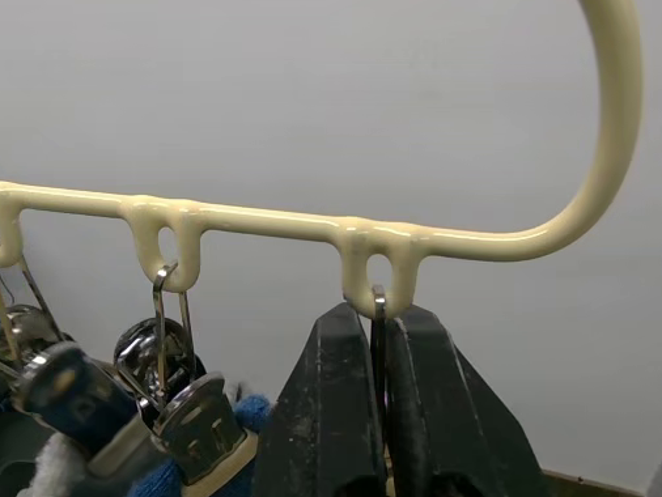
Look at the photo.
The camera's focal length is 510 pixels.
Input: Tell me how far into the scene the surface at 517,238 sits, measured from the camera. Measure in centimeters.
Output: roughly 8.6 centimeters
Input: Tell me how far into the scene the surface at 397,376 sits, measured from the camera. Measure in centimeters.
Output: roughly 7.8 centimeters
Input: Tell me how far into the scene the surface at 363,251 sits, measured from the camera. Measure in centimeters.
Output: roughly 9.1 centimeters
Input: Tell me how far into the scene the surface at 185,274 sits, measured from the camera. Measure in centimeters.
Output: roughly 10.5 centimeters
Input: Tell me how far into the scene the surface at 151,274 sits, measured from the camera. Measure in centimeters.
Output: roughly 10.8 centimeters
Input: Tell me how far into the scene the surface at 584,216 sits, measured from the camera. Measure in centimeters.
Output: roughly 8.0 centimeters
